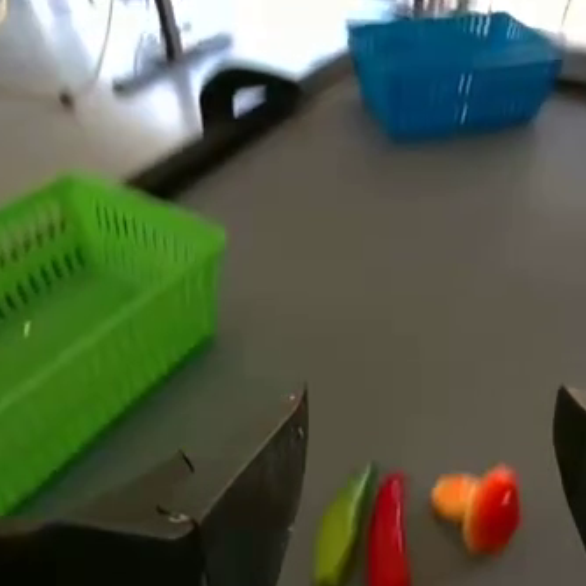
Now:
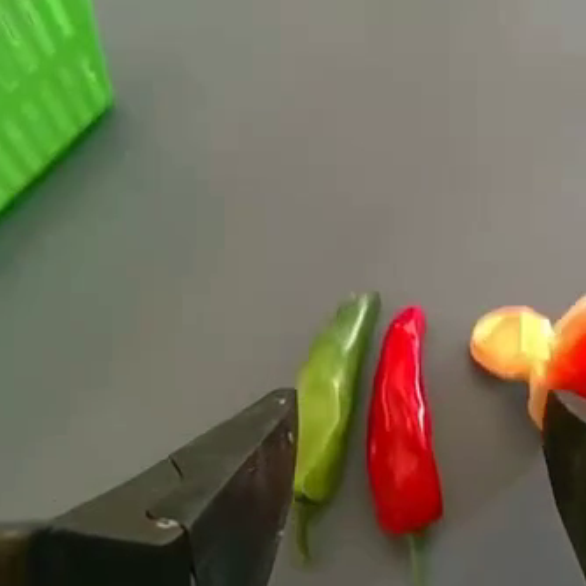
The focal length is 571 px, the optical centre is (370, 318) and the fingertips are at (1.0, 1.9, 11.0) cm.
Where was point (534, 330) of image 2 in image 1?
[468, 487]
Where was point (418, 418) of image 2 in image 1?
[398, 540]
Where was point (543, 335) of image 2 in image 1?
[472, 489]
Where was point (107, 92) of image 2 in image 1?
[211, 323]
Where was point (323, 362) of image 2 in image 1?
[343, 503]
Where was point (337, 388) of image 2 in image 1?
[350, 518]
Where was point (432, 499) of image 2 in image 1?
out of view
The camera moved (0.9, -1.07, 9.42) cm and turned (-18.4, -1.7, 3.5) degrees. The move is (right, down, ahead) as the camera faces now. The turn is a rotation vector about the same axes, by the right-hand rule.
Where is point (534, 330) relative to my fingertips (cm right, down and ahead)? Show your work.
Same point in image 1: (468, 487)
Lens distortion: small
Without the rotation = (468, 487) rotated by (18.4, 1.7, -3.5) degrees = (486, 293)
Disparity in x = 486 − 534 = -48 px
Pixels from centre = 486 − 370 = 116 px
Depth = (focal length × move right − pixels from centre × move ahead) ÷ disparity = (571 × 0.9 − 116 × 9.42) ÷ (-48) = (513.9 − 1092.72) ÷ (-48) = -578.82 ÷ (-48) = 12.1 cm
Right of the camera = (x − centre x) × depth ÷ focal length = (534 − 370) × 12.1 ÷ 571 = 3.5 cm
Down from the camera = (y − centre y) × depth ÷ focal length = (330 − 318) × 12.1 ÷ 571 = 0.3 cm
Offset = (right, down, depth) − fingertips = (3.5, 0.3, 12.1) − (1.0, 1.9, 11.0) = (2.5, -1.6, 1.1) cm
If I closed now, would that point be between the fingertips? no
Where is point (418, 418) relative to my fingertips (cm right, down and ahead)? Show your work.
Same point in image 1: (398, 540)
Lens distortion: small
Without the rotation = (398, 540) rotated by (18.4, 1.7, -3.5) degrees = (420, 344)
Disparity in y = 344 − 418 = -74 px
Pixels from centre = 344 − 318 = 26 px
Depth = (focal length × move down − pixels from centre × move ahead) ÷ disparity = (571 × (-1.07) − 26 × 9.42) ÷ (-74) = (-610.97 − 244.92) ÷ (-74) = -855.89 ÷ (-74) = 11.6 cm
Right of the camera = (x − centre x) × depth ÷ focal length = (418 − 370) × 11.6 ÷ 571 = 1.0 cm
Down from the camera = (y − centre y) × depth ÷ focal length = (418 − 318) × 11.6 ÷ 571 = 2.0 cm
Offset = (right, down, depth) − fingertips = (1.0, 2.0, 11.6) − (1.0, 1.9, 11.0) = (0.0, 0.1, 0.6) cm
If I closed now, would that point be between the fingertips? maybe
